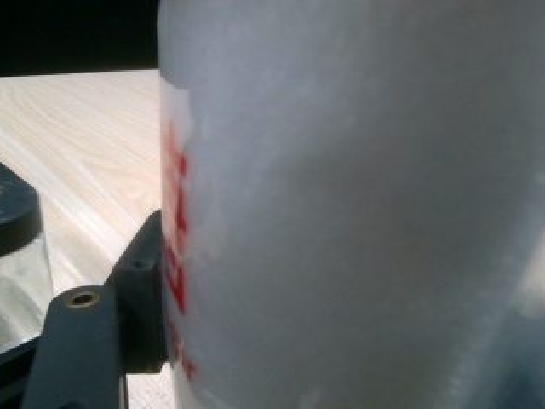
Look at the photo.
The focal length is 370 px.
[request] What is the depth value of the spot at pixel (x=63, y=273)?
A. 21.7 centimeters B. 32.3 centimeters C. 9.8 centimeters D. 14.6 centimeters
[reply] A.
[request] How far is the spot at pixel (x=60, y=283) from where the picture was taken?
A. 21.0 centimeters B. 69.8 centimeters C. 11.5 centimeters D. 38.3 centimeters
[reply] A.
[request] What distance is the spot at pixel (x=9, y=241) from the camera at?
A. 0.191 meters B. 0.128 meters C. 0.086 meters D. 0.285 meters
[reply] B.
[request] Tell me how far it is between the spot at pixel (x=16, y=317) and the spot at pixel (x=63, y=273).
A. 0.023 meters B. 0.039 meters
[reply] B.
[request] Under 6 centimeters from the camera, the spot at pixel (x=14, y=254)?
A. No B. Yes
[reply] A.
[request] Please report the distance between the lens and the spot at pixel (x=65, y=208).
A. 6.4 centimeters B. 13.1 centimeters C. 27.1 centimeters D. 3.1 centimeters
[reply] C.
